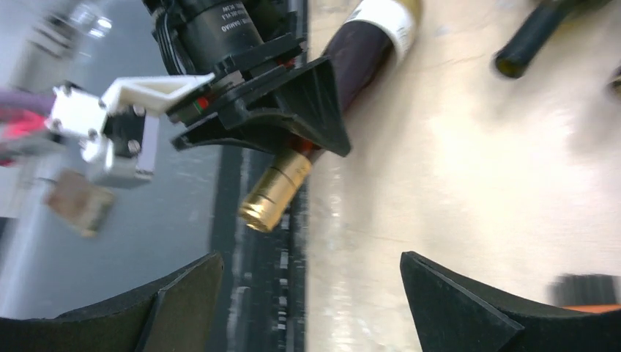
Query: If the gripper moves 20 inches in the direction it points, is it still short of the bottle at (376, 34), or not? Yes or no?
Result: No
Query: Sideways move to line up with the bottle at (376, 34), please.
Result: 2.7 inches right
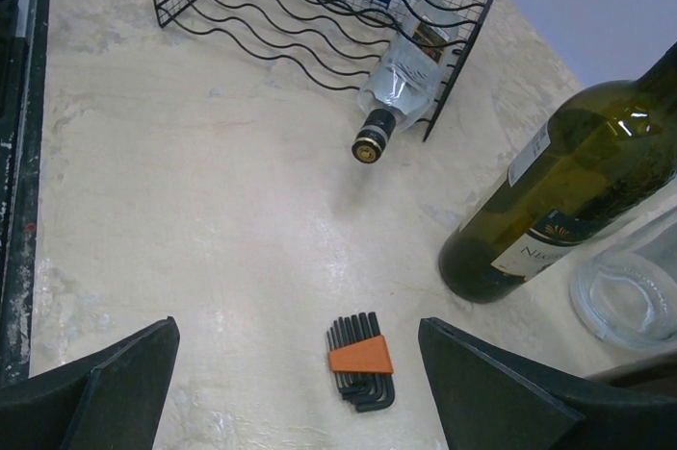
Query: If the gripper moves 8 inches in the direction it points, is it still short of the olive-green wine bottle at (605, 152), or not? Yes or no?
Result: No
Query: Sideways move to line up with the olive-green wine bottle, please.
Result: 6.8 inches right
